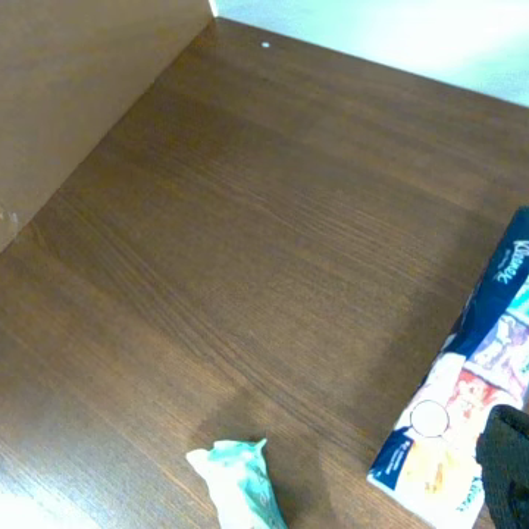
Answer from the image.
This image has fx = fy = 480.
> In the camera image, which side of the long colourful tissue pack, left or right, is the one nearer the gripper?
Left
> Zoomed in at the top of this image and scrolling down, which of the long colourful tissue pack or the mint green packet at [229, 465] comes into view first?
The long colourful tissue pack
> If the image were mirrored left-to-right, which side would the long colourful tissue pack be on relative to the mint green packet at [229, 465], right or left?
Left
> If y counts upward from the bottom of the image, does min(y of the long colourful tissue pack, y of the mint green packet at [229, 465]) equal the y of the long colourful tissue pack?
No
